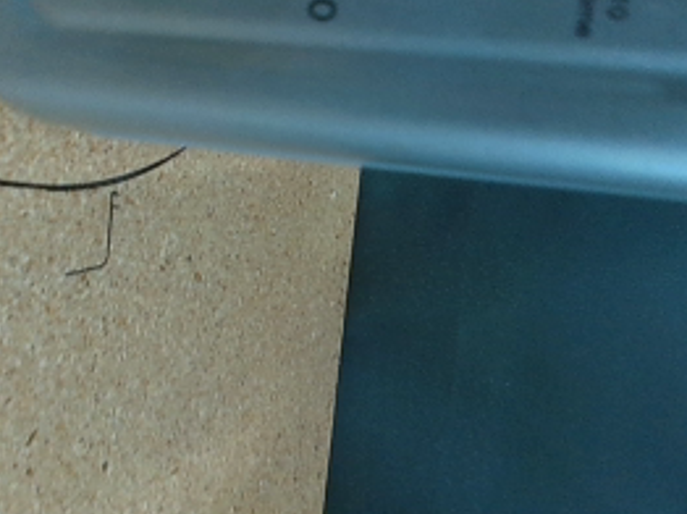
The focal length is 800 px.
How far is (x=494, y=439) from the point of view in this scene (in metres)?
0.438

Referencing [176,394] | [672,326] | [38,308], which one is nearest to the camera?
[38,308]

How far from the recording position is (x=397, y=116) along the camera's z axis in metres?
0.074

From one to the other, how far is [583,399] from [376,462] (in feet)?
0.405

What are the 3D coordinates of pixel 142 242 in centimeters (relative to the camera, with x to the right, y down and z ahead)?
(-6.5, -0.5, 25.9)

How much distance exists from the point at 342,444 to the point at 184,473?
17.4 cm

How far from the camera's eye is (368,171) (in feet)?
1.456

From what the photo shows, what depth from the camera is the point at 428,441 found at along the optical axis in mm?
452

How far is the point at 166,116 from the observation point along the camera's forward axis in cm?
8.1

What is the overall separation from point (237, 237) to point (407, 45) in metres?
0.253

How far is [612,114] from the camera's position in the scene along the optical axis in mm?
69

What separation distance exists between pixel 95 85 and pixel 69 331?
163mm

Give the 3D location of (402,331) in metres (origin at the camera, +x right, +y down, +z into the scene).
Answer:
(0.033, 0.042, 0.449)

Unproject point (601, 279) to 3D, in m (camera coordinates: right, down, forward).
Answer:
(0.131, 0.011, 0.407)

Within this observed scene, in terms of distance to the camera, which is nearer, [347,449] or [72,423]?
[72,423]

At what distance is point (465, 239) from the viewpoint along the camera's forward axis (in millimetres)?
430

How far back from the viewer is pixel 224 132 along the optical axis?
3.16 inches

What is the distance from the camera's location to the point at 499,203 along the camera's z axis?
42.1 cm

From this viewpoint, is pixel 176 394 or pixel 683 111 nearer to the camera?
pixel 683 111

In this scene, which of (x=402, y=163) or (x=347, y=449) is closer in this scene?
(x=402, y=163)

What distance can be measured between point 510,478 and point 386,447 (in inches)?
2.77

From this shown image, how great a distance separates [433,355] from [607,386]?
0.298ft

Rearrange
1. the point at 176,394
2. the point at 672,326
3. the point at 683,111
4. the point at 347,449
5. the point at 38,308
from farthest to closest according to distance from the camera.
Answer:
1. the point at 347,449
2. the point at 672,326
3. the point at 176,394
4. the point at 38,308
5. the point at 683,111
